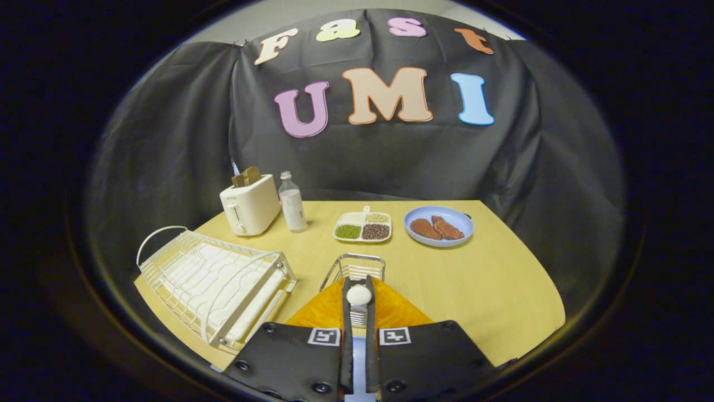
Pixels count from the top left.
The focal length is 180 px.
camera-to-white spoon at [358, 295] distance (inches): 4.1
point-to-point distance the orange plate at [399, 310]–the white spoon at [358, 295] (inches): 1.1
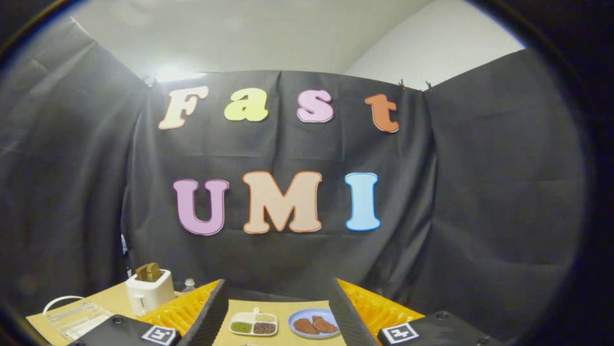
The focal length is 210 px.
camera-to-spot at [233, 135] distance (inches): 40.9
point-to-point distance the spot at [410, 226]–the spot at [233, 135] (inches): 41.1
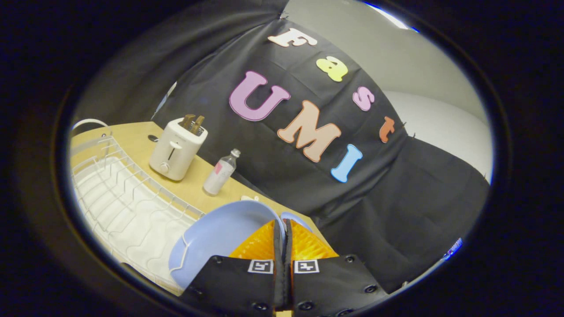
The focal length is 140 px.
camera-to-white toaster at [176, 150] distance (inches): 12.8
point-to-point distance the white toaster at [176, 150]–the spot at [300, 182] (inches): 29.6
